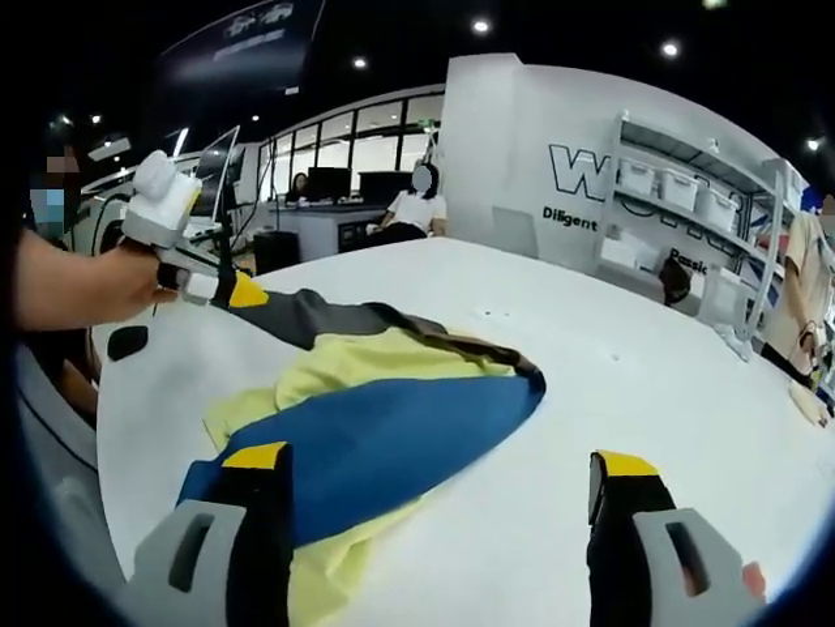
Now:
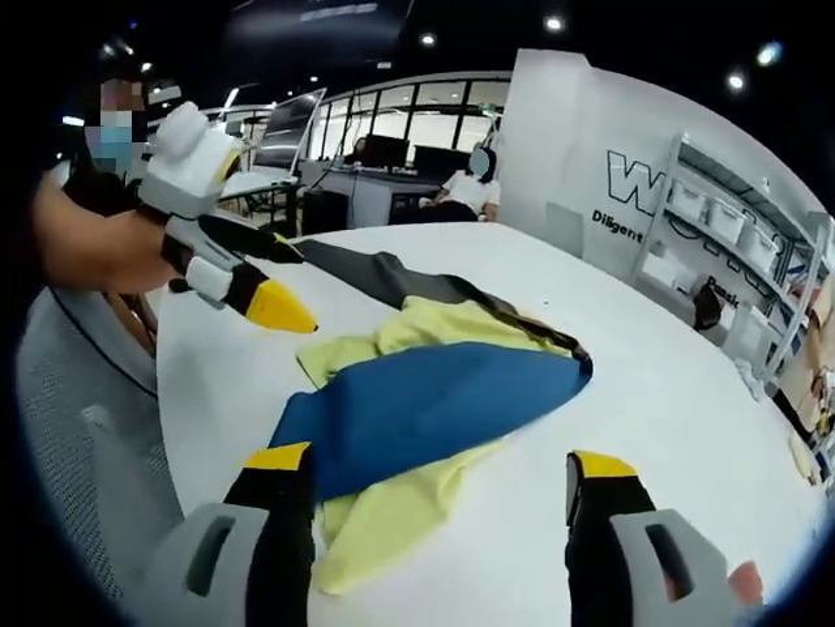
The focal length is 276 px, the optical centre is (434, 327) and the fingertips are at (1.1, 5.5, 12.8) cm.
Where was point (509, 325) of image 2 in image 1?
[440, 349]
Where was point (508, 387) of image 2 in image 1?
[434, 425]
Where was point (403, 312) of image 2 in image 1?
[308, 356]
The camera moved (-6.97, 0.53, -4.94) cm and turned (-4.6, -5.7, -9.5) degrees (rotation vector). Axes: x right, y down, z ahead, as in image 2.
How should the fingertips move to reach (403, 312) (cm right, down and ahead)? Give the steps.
Match in image 1: (308, 356)
Lens distortion: too large to triangulate
Estimated depth ≈ 32.0 cm
Right of the camera = (x - centre x) · depth / focal length = (403 - 434) · 32.0 / 276 = -3.6 cm
Down from the camera = (y - centre y) · depth / focal length = (312 - 327) · 32.0 / 276 = -1.7 cm
Offset = (right, down, depth) - fingertips = (-3.6, -1.7, 32.0) - (1.1, 5.5, 12.8) = (-4.7, -7.2, 19.2) cm
Between the fingers? no
